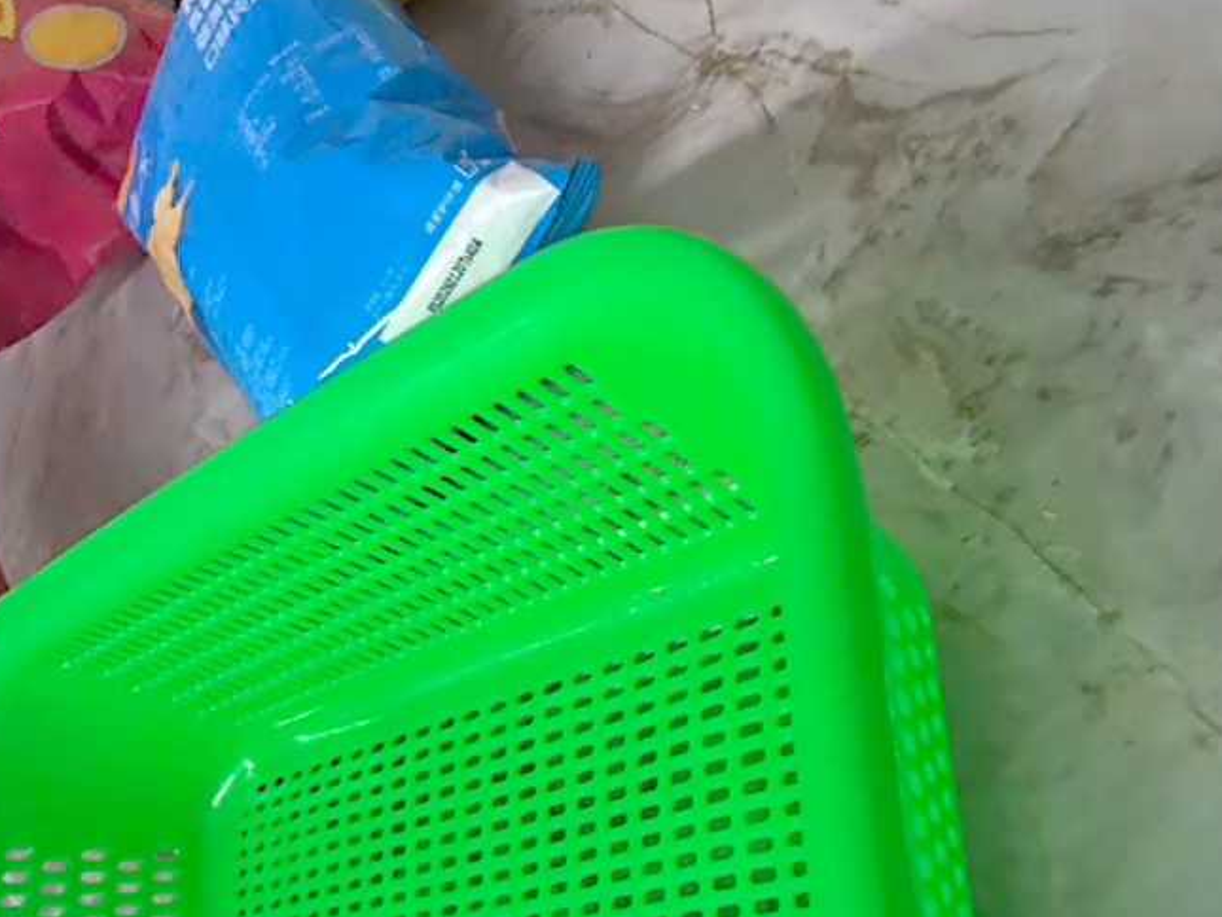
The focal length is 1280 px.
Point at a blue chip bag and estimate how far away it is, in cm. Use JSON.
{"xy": [330, 190], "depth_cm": 37.2}
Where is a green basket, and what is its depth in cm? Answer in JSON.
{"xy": [431, 900], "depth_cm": 38.6}
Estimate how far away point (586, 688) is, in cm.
35.9
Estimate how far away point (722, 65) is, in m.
0.37
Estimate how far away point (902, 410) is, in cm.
31.0
